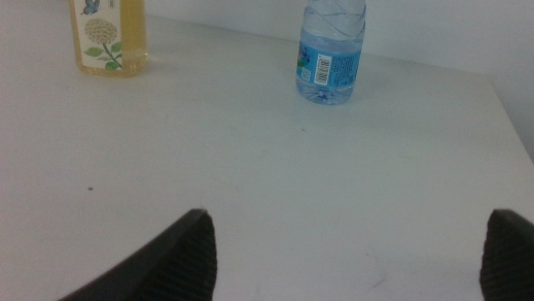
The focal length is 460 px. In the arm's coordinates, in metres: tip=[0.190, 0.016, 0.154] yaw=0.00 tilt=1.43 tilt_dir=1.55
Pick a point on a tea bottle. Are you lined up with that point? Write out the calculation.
Tea bottle: pixel (104, 6)
Where the gripper would land, going straight down: below the image
Error right in the image: about -0.207 m
Error up in the image: about 0.338 m
Image right, in the arm's axes = (cos(yaw), sin(yaw)) = (cos(0.00), sin(0.00)) = (1.000, 0.000)
Image up, in the arm's axes = (-sin(yaw), cos(yaw)) = (0.000, 1.000)
Move = error right * image right + error up * image up = -0.207 * (1.000, 0.000) + 0.338 * (0.000, 1.000) = (-0.207, 0.338) m
New position = tip + move = (0.190, 0.016) + (-0.207, 0.338) = (-0.017, 0.354) m
Distance to move = sqrt((-0.207)^2 + 0.338^2) = 0.396 m
Lined up (within 0.02 m)? 0.396 >= 0.02, so no
